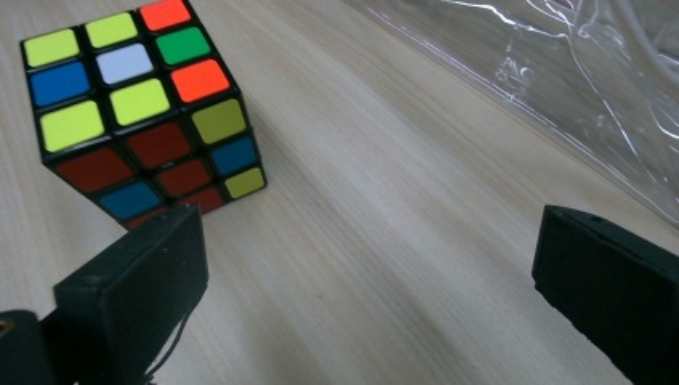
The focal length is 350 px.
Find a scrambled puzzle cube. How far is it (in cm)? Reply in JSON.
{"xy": [148, 138], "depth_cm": 10.3}
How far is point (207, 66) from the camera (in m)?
0.11
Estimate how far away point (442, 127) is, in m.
0.17
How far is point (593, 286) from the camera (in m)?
0.07
